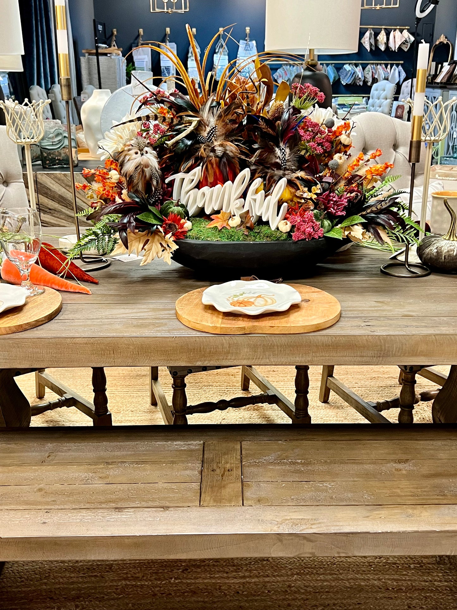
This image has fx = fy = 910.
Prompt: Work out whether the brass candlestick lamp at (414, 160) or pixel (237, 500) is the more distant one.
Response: the brass candlestick lamp at (414, 160)

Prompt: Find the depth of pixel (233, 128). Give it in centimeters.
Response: about 228.0 centimeters

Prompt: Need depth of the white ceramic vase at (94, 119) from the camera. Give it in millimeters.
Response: about 4083 millimeters

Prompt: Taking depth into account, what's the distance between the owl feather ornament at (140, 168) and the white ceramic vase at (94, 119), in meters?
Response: about 1.945 meters

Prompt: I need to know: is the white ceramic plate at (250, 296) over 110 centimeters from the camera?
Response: yes

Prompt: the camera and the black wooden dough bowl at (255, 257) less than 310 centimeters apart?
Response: yes

